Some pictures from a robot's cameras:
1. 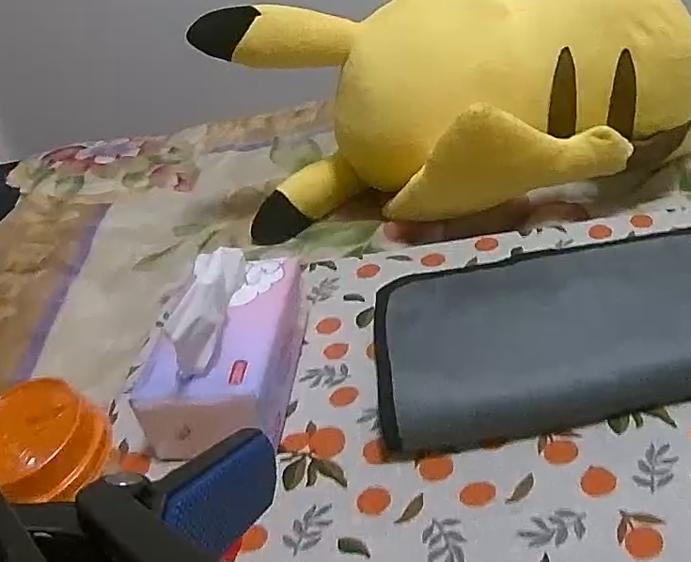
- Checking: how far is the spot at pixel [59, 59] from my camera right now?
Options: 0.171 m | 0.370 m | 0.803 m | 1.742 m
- 1.742 m
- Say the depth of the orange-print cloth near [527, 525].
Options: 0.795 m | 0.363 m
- 0.363 m
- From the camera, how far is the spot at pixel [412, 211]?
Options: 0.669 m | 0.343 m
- 0.669 m
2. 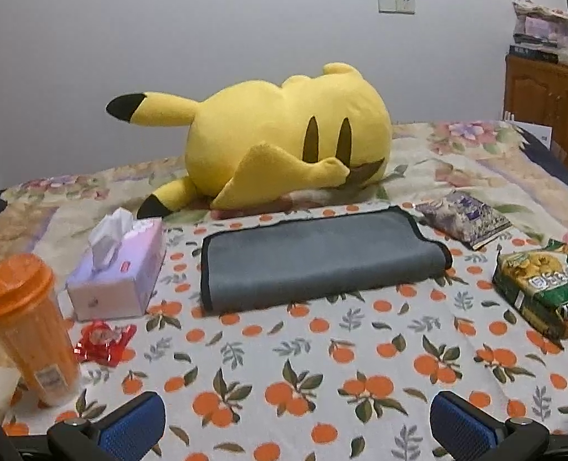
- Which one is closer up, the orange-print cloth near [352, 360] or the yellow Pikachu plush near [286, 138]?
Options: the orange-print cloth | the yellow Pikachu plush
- the orange-print cloth
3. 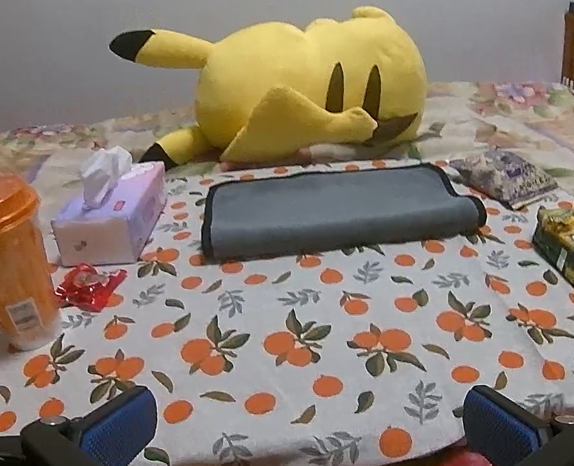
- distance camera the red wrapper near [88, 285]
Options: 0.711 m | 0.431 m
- 0.431 m
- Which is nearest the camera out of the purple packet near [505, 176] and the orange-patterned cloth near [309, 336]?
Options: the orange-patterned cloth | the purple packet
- the orange-patterned cloth
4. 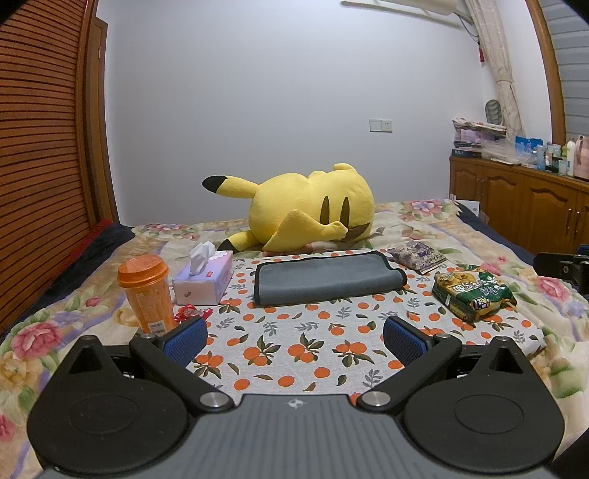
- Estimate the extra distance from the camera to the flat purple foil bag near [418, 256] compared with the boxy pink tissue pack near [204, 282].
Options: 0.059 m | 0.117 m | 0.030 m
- 0.117 m
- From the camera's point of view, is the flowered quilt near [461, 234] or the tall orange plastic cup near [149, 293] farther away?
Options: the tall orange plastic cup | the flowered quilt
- the flowered quilt
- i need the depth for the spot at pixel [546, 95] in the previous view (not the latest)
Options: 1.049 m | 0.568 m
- 1.049 m
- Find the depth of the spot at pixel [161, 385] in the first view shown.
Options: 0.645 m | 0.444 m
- 0.444 m
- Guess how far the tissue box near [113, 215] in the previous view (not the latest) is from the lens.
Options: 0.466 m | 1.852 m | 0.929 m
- 0.466 m
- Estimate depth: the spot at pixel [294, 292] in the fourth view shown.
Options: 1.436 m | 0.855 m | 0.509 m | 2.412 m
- 0.509 m
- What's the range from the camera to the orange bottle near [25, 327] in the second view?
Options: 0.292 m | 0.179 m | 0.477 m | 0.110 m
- 0.292 m
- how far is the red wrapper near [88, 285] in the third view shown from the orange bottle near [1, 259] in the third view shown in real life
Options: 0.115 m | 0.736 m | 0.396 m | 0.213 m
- 0.115 m
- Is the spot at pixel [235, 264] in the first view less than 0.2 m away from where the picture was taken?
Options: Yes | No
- No
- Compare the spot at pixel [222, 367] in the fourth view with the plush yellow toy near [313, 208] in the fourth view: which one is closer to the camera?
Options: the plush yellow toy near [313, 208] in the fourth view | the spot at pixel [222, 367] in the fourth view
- the spot at pixel [222, 367] in the fourth view
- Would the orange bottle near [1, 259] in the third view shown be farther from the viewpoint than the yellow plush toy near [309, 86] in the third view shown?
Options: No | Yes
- No
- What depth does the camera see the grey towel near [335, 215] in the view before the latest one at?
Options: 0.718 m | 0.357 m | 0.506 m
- 0.506 m
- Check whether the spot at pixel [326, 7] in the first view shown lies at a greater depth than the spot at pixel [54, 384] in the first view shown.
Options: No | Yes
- Yes
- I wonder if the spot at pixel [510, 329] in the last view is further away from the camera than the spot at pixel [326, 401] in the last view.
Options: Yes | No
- Yes
